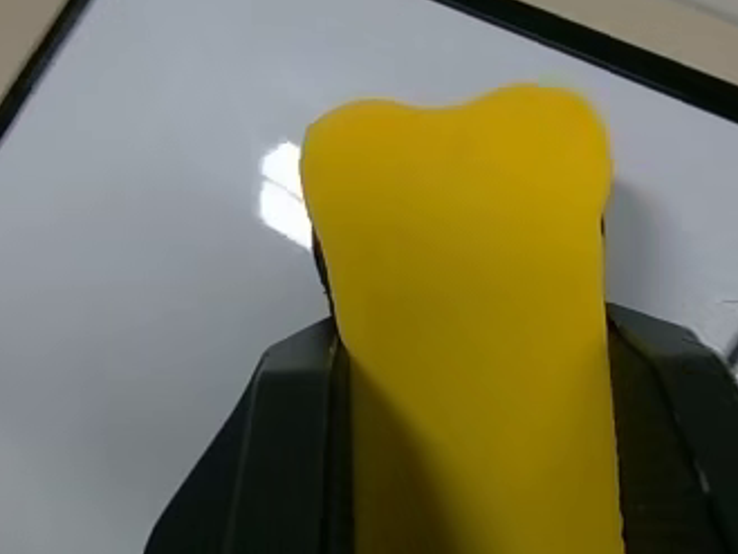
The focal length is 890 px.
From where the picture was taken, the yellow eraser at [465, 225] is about 3.7 in away.
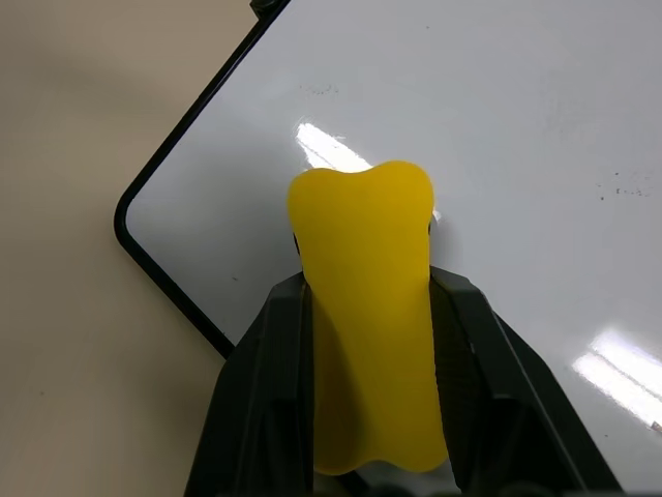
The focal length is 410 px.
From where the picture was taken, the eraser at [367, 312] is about 3.4 in away.
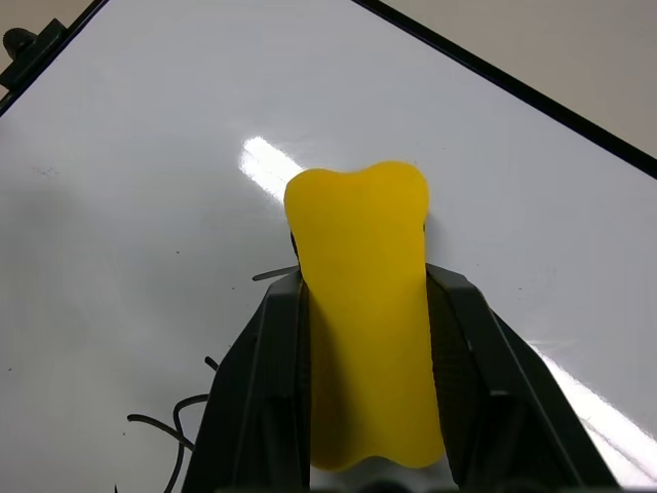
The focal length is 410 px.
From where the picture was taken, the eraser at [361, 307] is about 3.5 in away.
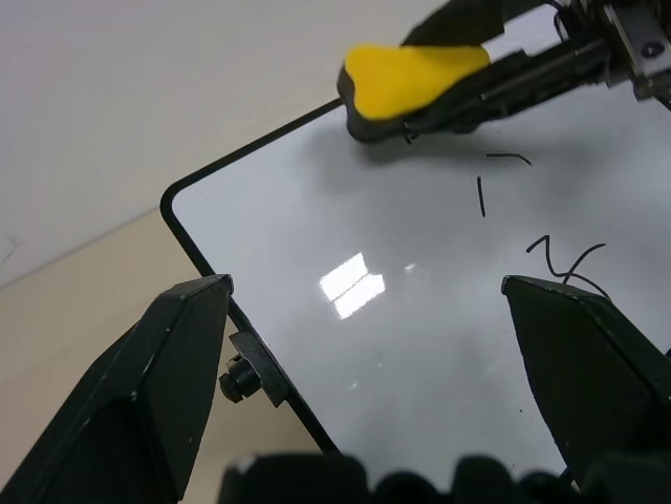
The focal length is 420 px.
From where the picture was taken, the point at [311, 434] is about 6.2 in away.
